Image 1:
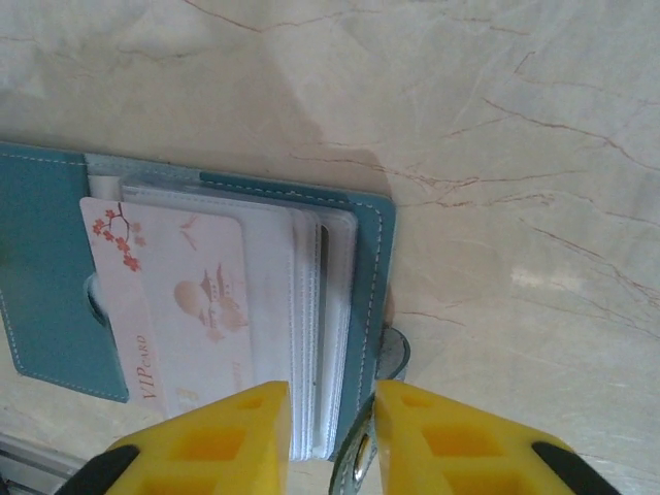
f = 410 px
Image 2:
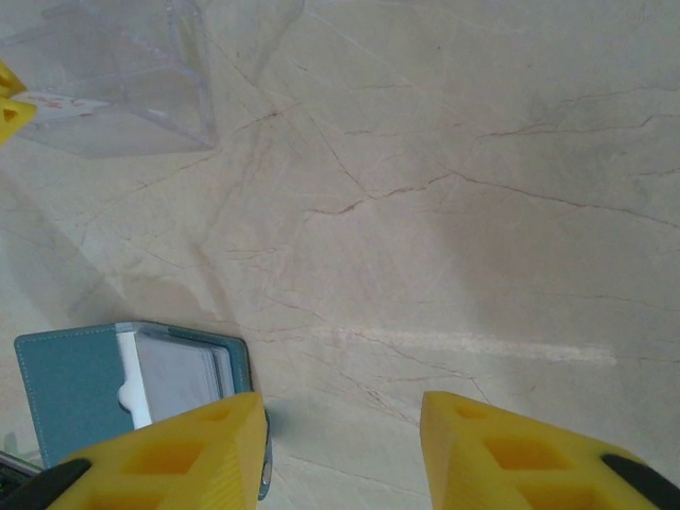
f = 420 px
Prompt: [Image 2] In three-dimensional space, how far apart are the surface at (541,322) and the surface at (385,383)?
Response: 8 centimeters

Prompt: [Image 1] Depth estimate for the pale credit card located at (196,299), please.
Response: 12 centimeters

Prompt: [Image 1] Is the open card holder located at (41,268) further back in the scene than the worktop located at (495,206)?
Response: Yes

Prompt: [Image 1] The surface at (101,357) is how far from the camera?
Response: 17 centimeters

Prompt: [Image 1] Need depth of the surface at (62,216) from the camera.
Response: 14 centimeters

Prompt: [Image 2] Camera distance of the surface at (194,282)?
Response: 24 centimeters

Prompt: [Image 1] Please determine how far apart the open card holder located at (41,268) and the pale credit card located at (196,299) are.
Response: 8 centimeters

